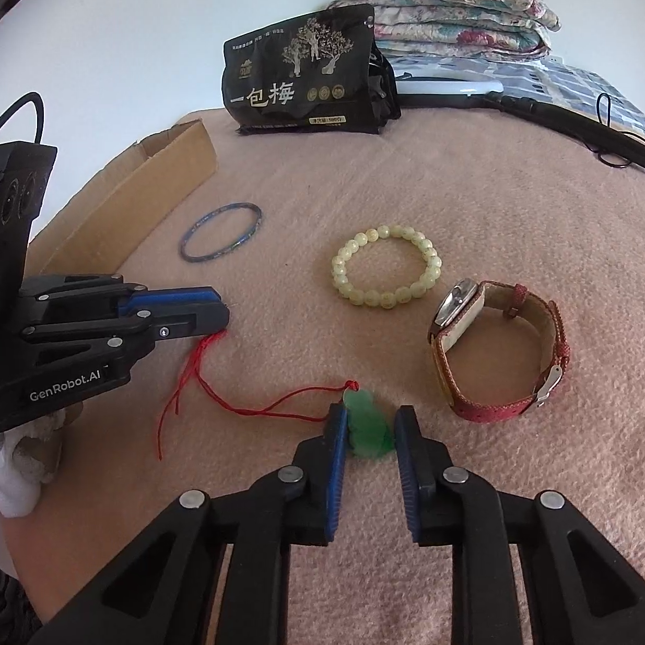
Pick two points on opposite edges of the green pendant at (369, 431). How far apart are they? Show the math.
True size ≈ 2.8 cm
Edge pixels: (363, 389), (373, 459)
Size in pixels = √((373 − 363)² + (459 − 389)²) = 71 px
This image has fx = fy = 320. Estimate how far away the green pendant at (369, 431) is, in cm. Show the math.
Distance = focal length × true size ÷ size in pixels = 320 × 2.8 ÷ 71 = 12.6 cm
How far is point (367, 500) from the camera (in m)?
0.11
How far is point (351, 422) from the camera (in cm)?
12.0
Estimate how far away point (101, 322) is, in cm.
10.5
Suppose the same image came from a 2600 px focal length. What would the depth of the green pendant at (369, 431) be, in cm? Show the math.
Distance = focal length × true size ÷ size in pixels = 2600 × 2.8 ÷ 71 = 102.5 cm
